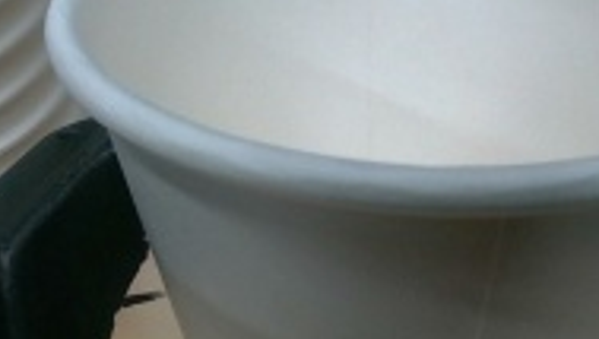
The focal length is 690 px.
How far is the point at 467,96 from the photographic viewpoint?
0.116 metres

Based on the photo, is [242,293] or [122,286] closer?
[242,293]

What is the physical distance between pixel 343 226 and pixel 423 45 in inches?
2.74

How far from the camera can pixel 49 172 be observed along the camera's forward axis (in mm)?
79

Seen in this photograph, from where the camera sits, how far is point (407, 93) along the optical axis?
120 mm

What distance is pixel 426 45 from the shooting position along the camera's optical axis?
115 mm

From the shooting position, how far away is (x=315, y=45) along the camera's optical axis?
4.42 inches

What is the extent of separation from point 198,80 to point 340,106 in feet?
0.104

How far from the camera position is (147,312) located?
0.810ft

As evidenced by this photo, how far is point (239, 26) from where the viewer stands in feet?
0.327

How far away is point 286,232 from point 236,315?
0.050ft

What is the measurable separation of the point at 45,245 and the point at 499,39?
74 millimetres

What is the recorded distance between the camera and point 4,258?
0.216 ft

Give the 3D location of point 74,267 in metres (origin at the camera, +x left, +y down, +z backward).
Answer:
(0.024, 0.011, -0.077)

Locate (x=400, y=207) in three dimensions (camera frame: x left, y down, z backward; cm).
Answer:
(-0.7, 0.3, -4.9)

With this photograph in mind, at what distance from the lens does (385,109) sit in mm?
121

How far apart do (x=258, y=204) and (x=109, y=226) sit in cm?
3.5

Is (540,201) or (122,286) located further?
(122,286)

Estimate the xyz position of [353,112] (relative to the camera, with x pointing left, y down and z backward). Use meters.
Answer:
(-0.010, -0.010, -0.121)

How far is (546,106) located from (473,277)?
57 mm

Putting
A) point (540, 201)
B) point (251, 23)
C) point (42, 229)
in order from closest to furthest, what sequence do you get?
point (540, 201)
point (42, 229)
point (251, 23)

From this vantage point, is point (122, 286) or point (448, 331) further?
point (122, 286)

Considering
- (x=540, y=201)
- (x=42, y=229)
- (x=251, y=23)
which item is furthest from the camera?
(x=251, y=23)
